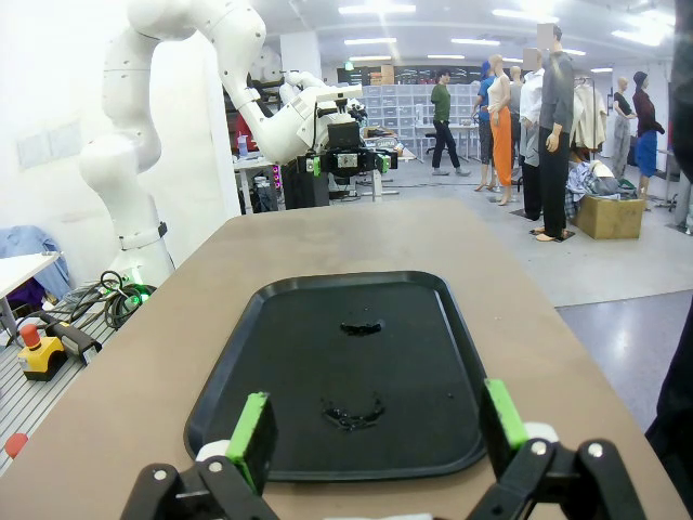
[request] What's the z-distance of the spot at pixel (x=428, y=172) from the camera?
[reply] around 213.3 in
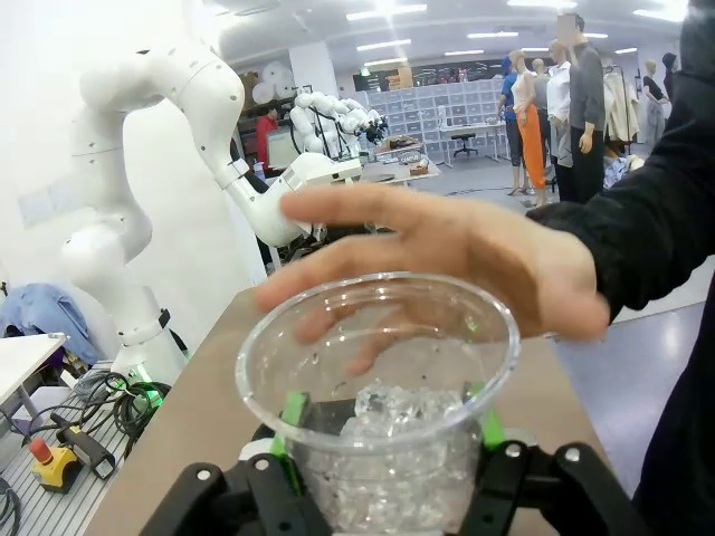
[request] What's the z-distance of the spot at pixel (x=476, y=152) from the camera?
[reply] around 223.2 in
